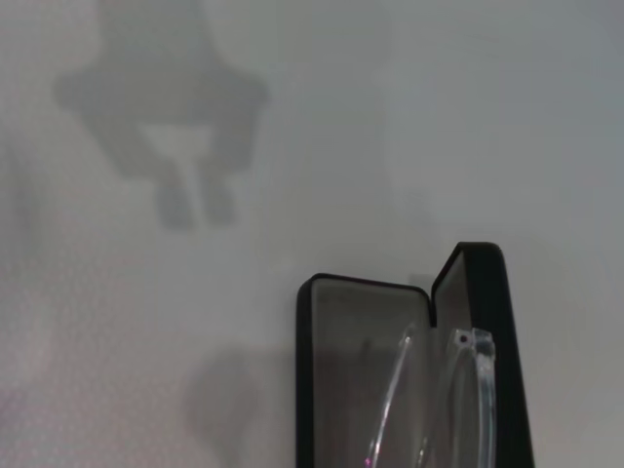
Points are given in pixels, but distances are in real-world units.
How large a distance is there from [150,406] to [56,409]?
0.033 metres

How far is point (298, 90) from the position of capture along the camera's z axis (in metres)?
0.314

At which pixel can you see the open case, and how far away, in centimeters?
[341, 370], 25.0 centimeters

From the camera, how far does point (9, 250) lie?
224 mm

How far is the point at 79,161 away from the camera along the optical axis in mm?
249

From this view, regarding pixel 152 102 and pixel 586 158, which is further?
pixel 586 158

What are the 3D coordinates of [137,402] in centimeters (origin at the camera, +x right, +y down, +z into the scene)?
(-6.8, 6.2, 22.3)

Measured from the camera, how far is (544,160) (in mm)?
377

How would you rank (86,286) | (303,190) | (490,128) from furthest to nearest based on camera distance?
(490,128) > (303,190) > (86,286)

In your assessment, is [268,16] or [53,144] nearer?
[53,144]

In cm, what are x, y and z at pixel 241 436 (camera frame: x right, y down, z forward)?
(-3.0, 7.9, 23.4)

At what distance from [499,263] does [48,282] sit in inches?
6.70

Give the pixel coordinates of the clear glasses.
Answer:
(467, 391)

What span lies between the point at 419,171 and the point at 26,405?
8.64 inches

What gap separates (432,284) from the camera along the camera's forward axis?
0.889 feet

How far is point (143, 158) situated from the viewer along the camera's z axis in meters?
0.260

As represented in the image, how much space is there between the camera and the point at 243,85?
0.982 feet

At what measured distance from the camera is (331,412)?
0.795 ft

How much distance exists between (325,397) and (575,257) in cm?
19.4
